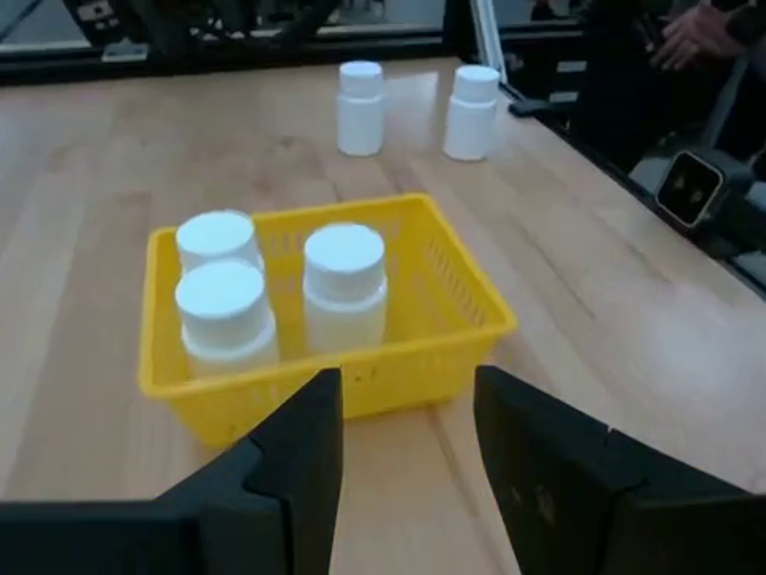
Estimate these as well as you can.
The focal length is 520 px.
From the lens, the yellow basket is about 0.257 meters away.
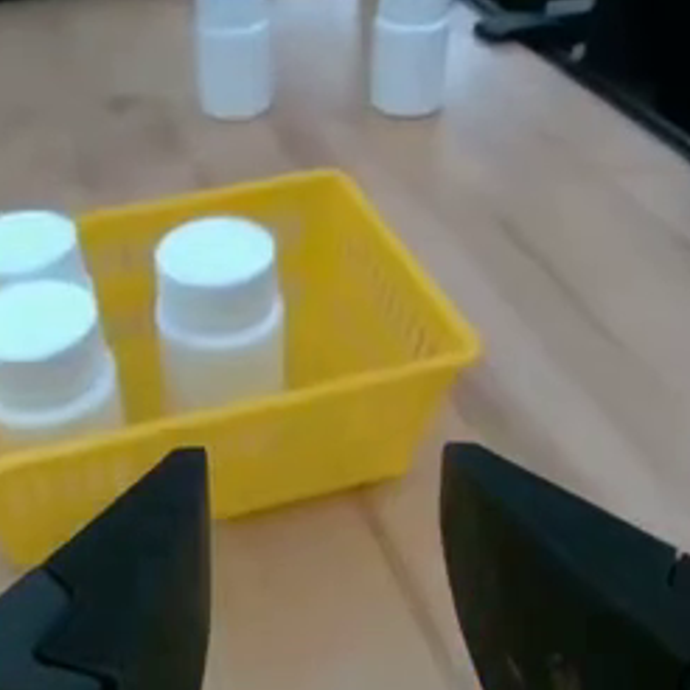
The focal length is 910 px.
From the lens, the round white cap at pixel [217, 251] is about 0.261 meters away.
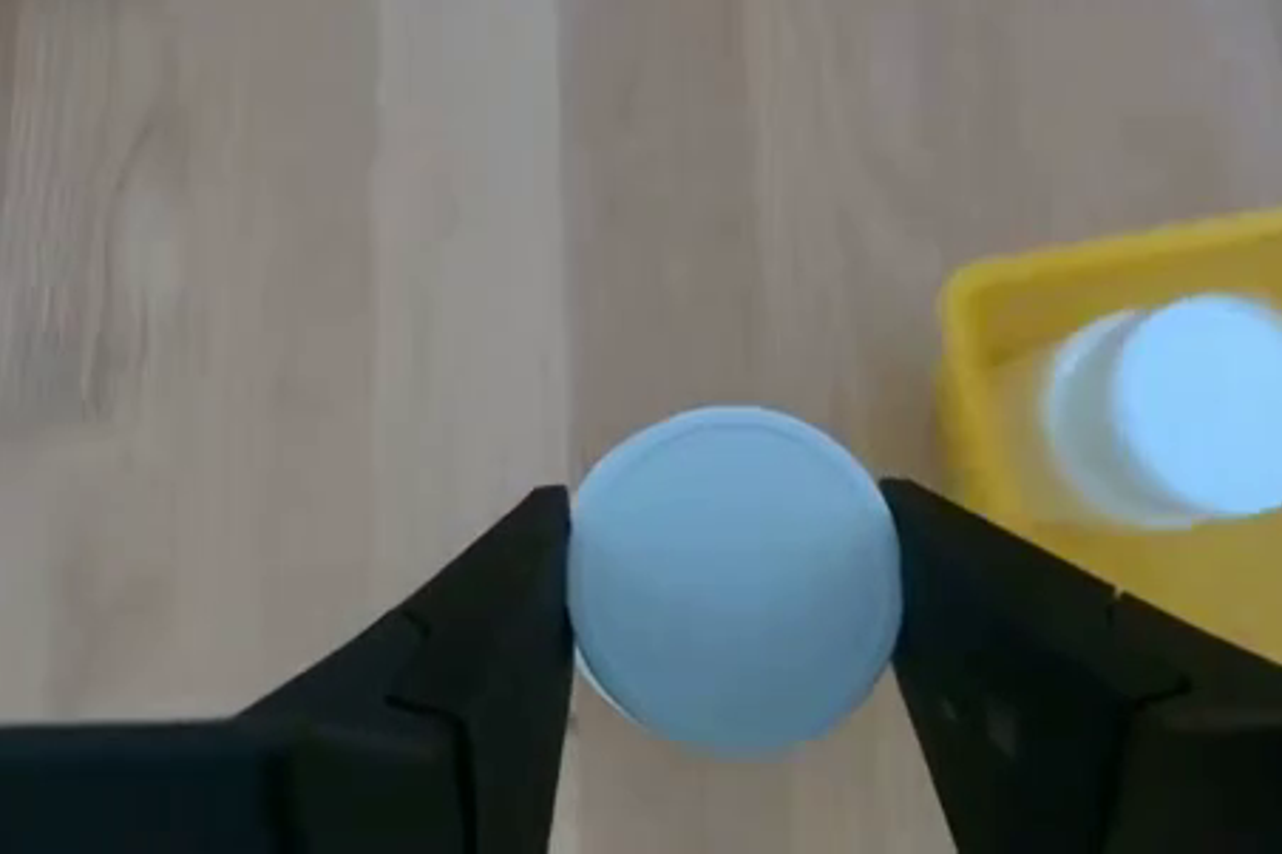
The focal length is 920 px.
From the lens, the round cap at pixel [733, 557] is about 0.089 meters away.
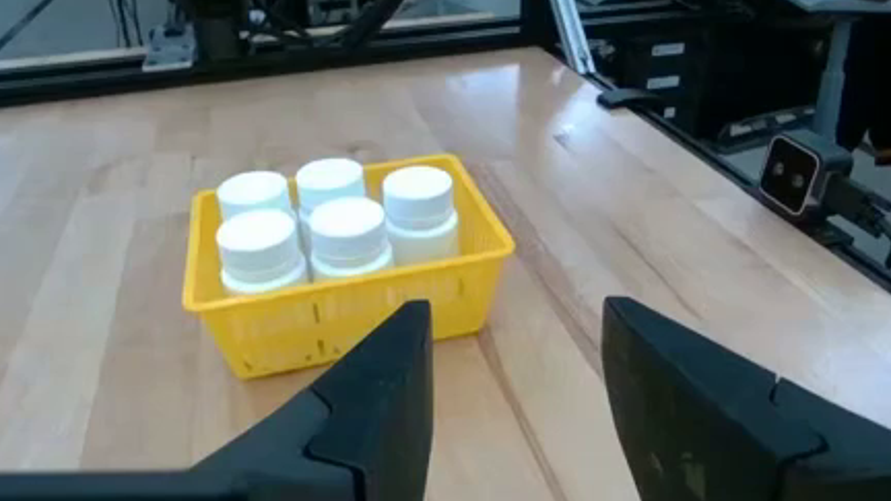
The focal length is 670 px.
From the lens, the yellow basket is about 0.299 meters away.
